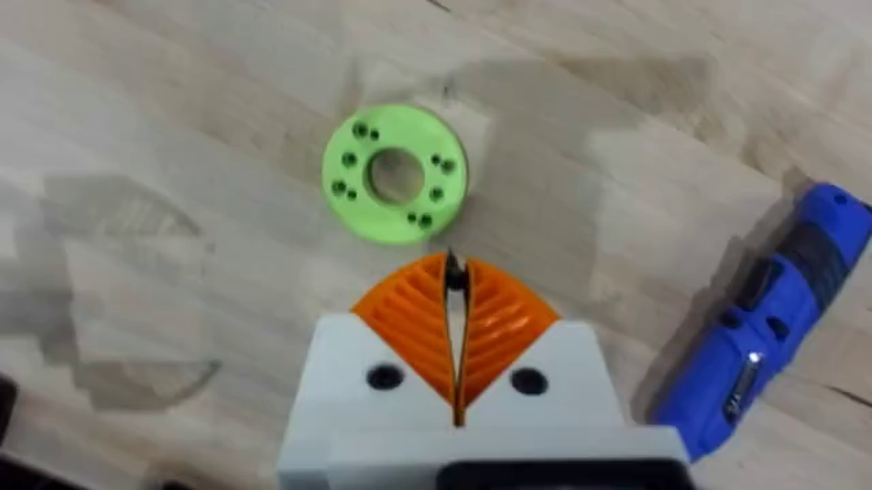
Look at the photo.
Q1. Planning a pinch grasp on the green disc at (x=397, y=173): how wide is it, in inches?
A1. about 3.5 inches

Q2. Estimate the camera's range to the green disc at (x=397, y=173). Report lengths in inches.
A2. about 12.6 inches

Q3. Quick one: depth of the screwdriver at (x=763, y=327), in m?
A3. about 0.311 meters

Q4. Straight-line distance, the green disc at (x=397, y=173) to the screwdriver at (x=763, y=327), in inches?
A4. about 9.8 inches

